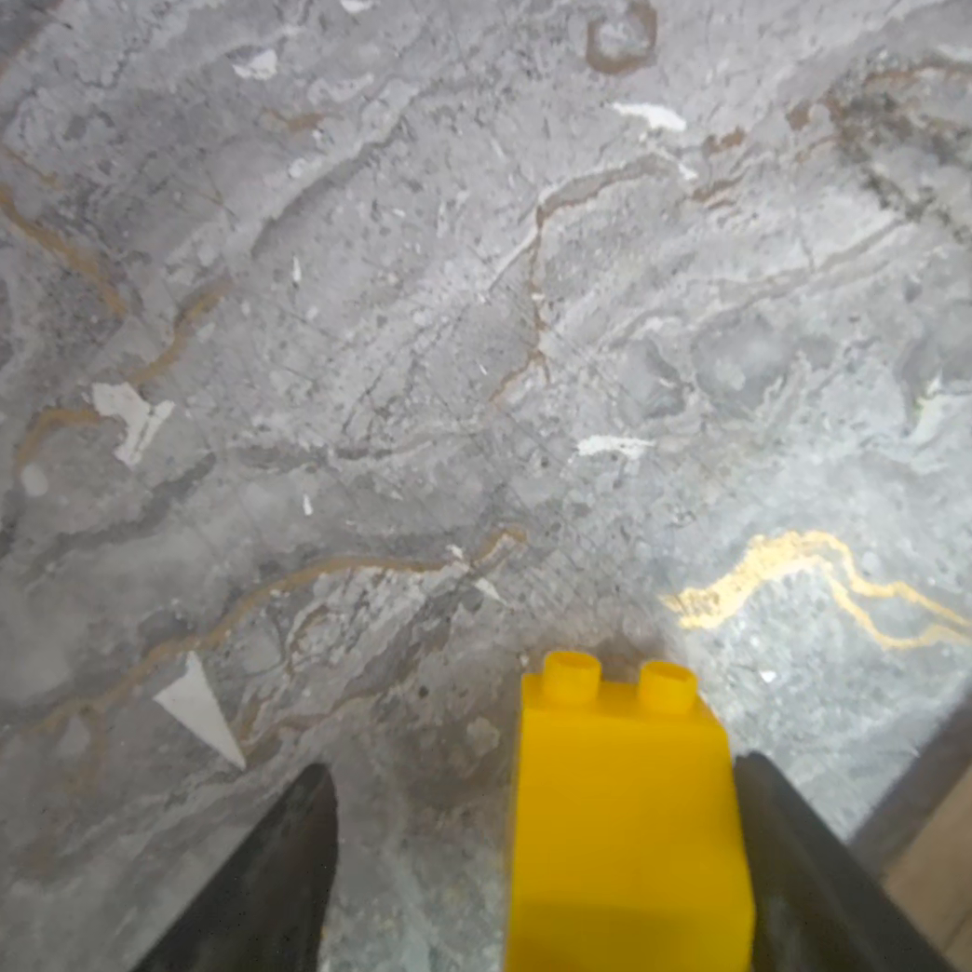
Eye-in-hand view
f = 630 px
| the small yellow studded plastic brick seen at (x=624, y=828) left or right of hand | Right. |
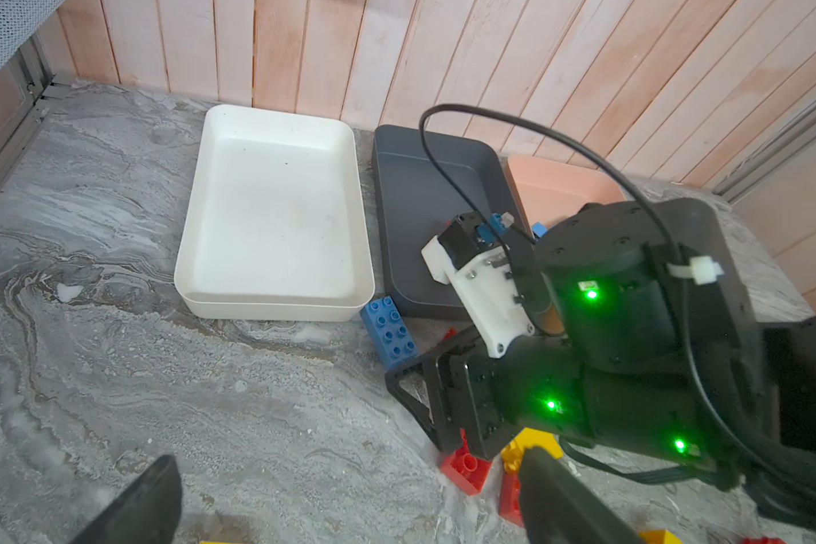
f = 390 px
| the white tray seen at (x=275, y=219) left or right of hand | Left. |
